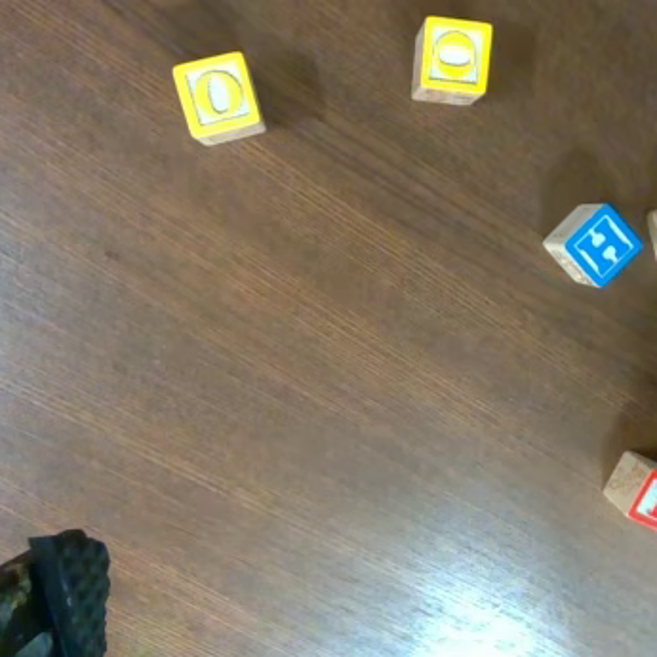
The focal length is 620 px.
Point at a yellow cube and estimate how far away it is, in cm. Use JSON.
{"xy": [216, 92], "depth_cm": 26.2}
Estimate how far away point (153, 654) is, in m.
0.34
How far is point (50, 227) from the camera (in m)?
0.29
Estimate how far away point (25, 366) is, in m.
0.30
